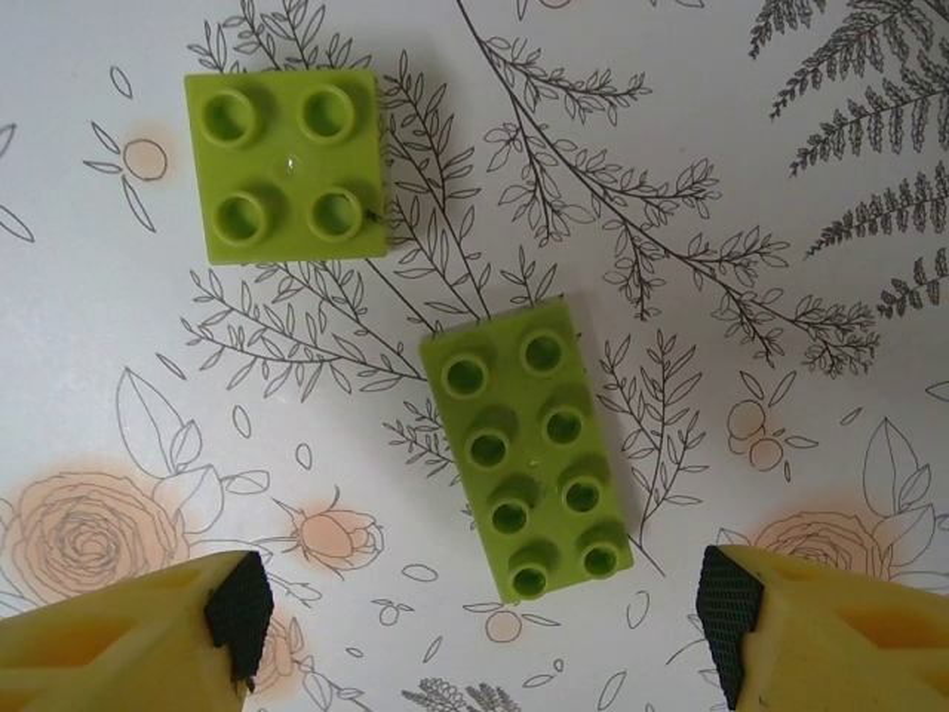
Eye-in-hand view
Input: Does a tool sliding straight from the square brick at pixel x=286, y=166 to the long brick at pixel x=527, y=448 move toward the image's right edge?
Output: yes
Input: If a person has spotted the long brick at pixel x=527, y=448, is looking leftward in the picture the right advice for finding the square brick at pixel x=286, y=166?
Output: yes
